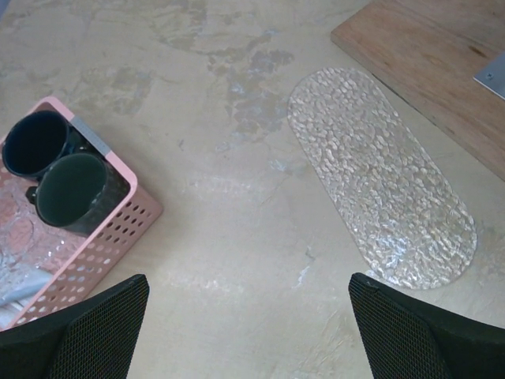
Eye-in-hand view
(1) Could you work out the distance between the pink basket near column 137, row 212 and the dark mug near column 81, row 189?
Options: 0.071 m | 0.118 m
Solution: 0.071 m
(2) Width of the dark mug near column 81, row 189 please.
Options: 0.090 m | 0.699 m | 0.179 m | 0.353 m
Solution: 0.090 m
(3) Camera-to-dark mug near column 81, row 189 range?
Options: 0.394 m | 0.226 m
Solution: 0.394 m
